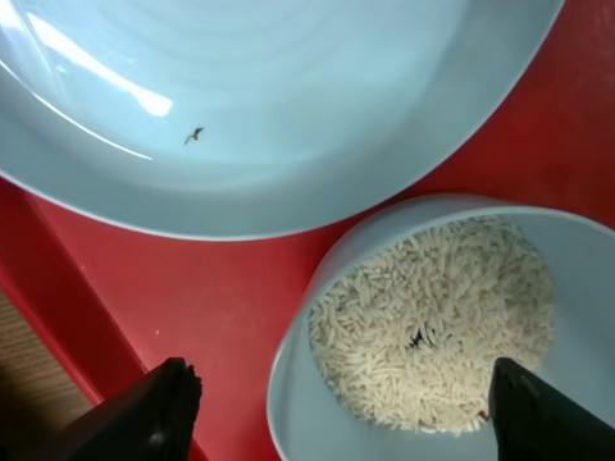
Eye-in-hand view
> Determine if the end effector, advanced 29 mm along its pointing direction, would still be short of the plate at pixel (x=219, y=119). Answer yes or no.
Yes
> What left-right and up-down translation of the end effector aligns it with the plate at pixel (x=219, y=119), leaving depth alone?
37 mm to the left, 47 mm up
